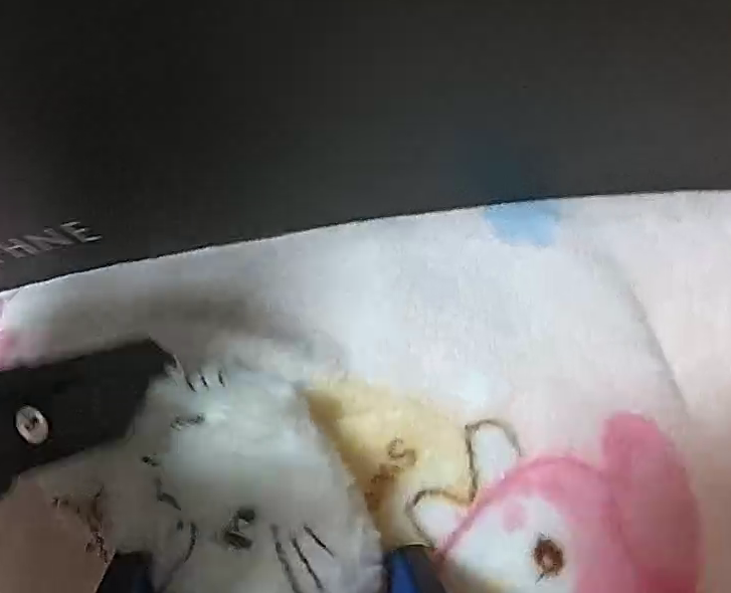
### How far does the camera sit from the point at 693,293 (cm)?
12.6 centimeters

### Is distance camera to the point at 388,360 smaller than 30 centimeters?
Yes

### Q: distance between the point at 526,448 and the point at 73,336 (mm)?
125 millimeters

